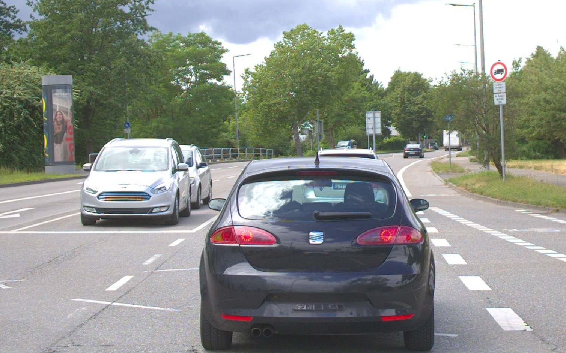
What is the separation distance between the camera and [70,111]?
202 ft

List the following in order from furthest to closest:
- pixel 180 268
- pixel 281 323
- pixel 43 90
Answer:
pixel 43 90 > pixel 180 268 > pixel 281 323

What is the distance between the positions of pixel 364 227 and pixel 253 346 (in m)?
1.10

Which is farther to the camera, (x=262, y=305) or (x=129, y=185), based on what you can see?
(x=129, y=185)

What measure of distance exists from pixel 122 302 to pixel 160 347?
2.89 m

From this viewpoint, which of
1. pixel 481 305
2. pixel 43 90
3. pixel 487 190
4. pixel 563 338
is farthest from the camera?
pixel 43 90

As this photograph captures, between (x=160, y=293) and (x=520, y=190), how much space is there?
21833 mm

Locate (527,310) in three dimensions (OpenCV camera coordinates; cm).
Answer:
(235, 128, 1230)

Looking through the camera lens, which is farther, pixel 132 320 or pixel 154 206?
pixel 154 206

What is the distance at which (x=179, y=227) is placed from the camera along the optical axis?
25.2m

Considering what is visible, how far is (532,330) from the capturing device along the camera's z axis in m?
11.0

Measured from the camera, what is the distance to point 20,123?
212ft

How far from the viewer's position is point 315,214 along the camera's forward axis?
9.22 metres

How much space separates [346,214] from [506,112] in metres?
29.3

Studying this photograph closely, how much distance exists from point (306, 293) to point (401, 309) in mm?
639

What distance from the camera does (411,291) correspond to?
28.4 feet

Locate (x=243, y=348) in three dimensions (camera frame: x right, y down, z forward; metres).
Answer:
(-0.26, 1.14, 8.62)

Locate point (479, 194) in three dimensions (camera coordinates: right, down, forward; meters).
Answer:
(5.69, 0.52, 37.11)

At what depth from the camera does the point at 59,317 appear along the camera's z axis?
1189cm

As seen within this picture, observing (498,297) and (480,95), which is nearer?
(498,297)

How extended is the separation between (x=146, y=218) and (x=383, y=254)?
15919 mm

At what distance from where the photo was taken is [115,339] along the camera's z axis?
10498 millimetres

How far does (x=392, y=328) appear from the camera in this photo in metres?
8.55
